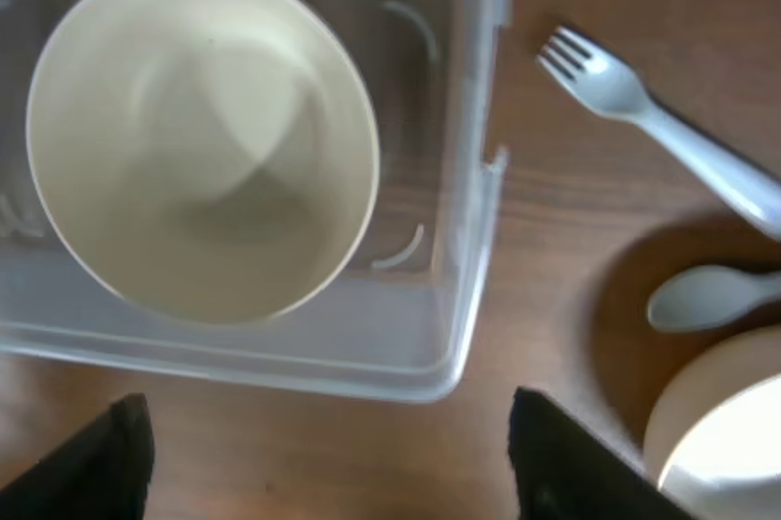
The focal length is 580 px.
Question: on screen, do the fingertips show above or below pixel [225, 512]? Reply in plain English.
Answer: In the picture, the fingertips are above pixel [225, 512].

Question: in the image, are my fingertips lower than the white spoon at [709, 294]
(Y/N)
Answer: Y.

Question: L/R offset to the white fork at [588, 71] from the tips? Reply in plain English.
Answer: The left/right displacement of the white fork at [588, 71] relative to the tool tip is 13.3 cm right.

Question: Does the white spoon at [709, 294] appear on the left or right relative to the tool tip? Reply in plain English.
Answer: With the gripper as reference, the white spoon at [709, 294] sits to the right.

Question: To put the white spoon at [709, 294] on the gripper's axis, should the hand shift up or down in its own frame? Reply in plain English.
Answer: In the tool frame, pointing straight at the white spoon at [709, 294] requires the gripper to move down.

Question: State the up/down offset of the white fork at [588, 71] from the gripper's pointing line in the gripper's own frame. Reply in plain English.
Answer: According to the wrist camera, the white fork at [588, 71] sits relative to the claw's center line at 1.8 cm up.

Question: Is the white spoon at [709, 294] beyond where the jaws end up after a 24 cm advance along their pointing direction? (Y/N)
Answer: N

